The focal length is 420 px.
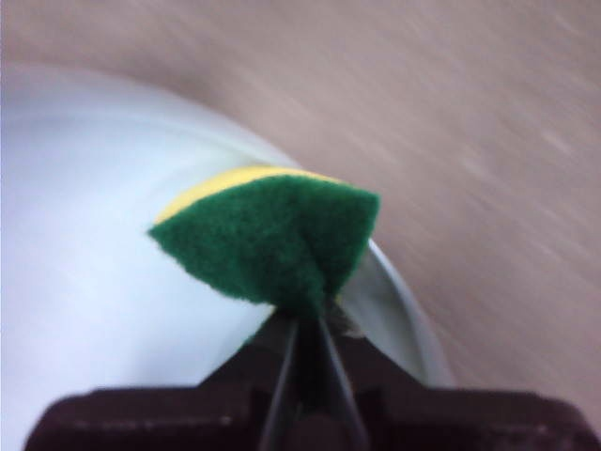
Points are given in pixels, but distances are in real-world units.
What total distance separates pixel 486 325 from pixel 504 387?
41mm

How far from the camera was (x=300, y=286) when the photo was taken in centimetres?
11.5

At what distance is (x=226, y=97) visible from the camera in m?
0.343

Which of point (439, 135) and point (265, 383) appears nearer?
point (265, 383)

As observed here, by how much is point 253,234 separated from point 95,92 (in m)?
0.281

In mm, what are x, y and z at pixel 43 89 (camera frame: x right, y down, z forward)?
(-200, -102, 321)

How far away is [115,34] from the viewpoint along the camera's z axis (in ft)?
1.142

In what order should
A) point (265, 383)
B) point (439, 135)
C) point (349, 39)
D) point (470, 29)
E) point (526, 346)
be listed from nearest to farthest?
point (265, 383), point (526, 346), point (439, 135), point (349, 39), point (470, 29)

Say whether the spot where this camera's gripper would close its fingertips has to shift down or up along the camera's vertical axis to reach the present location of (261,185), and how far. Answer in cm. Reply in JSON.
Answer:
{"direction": "up", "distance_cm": 3.6}

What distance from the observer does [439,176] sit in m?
0.343

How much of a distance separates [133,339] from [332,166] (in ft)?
0.610

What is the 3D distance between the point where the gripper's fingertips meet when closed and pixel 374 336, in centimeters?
16.7

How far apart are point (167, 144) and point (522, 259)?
0.918 feet

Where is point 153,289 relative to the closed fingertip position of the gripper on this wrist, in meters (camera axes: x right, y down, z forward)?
(-0.099, 0.016, 0.138)

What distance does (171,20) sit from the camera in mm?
362

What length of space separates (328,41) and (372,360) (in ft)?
1.138

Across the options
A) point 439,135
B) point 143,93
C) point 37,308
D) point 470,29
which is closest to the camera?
point 37,308

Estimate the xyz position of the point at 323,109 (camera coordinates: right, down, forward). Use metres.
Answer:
(0.013, -0.095, 0.352)

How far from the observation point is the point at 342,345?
0.318 ft

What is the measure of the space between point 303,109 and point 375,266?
5.60 inches

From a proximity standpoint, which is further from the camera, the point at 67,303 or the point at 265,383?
the point at 67,303

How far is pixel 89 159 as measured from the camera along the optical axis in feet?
0.954

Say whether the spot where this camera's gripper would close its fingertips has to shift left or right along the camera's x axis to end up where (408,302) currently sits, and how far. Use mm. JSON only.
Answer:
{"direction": "right", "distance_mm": 71}

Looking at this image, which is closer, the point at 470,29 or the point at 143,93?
the point at 143,93

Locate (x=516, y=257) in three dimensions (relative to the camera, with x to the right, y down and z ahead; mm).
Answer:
(159, 26, 325)

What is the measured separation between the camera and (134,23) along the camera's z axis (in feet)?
1.164

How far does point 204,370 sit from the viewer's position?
257mm
